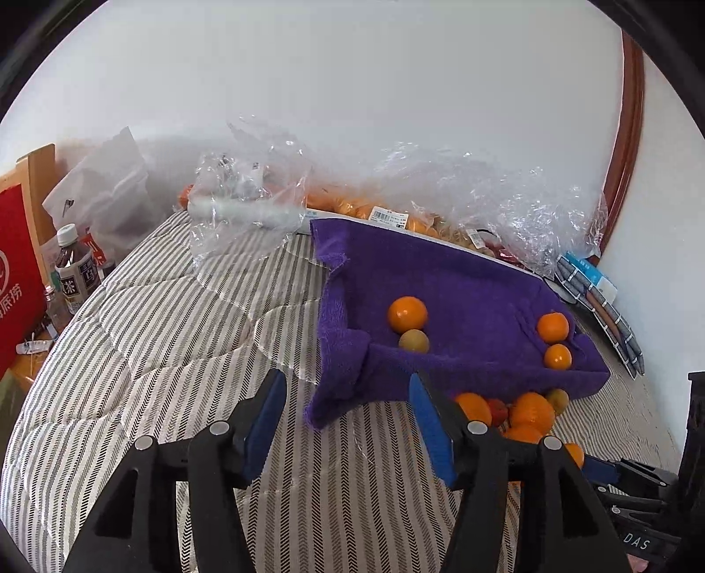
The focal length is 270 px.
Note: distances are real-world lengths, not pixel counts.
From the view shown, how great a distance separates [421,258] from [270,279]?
0.608ft

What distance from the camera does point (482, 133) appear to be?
390mm

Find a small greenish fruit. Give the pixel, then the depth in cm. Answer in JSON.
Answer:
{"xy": [414, 340], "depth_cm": 19.4}

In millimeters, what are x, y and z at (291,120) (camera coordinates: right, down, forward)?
(-98, -315, 375)

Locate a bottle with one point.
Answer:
[73,269]

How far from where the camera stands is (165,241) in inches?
10.35

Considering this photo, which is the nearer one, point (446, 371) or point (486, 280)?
point (446, 371)

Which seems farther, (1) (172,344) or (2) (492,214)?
(2) (492,214)

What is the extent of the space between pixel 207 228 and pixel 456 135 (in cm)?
44.2

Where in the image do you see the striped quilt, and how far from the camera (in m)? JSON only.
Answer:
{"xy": [154, 353], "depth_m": 0.154}

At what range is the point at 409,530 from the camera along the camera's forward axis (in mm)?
104

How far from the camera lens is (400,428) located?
0.525ft

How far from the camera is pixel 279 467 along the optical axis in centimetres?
12.3

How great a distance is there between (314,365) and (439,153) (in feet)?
1.39

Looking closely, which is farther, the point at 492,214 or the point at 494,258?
the point at 492,214

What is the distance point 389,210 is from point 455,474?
15.60 inches

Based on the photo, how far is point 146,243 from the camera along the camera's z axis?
0.25 metres

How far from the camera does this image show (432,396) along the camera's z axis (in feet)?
0.30

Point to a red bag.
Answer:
(18, 282)

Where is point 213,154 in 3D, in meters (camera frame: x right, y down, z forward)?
(-0.174, -0.194, 0.279)

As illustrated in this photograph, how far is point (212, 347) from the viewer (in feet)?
0.57
